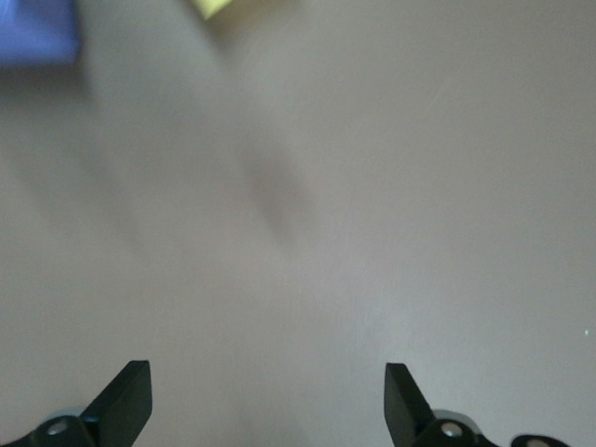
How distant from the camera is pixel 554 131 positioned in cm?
26.2

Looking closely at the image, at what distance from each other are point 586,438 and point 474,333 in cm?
12.3

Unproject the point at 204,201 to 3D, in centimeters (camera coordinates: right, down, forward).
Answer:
(-5.9, -1.4, 25.1)

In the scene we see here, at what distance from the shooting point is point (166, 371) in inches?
10.37

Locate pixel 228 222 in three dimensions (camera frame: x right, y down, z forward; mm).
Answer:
(-45, 0, 254)

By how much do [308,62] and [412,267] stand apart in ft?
0.484

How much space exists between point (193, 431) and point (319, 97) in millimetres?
239

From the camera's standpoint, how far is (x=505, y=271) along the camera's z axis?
0.271 m

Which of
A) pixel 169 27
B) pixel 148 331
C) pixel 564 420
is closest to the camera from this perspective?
pixel 169 27

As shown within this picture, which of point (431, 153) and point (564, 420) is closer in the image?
point (431, 153)

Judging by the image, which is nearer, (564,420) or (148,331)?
(148,331)

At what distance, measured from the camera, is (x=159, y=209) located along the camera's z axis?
250 mm

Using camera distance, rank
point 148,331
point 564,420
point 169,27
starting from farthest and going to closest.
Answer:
point 564,420 > point 148,331 > point 169,27

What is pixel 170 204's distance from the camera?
0.821 ft

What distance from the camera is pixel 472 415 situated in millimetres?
282

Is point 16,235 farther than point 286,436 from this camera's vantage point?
No

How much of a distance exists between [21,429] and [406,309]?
0.901 feet

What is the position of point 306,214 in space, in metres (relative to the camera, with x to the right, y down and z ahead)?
(0.005, -0.005, 0.257)

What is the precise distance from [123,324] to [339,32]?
0.757ft

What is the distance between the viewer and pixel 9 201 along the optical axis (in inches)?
9.56

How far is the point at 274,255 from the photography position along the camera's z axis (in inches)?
10.18

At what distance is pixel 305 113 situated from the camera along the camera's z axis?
0.249 metres

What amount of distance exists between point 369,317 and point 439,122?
0.443 feet
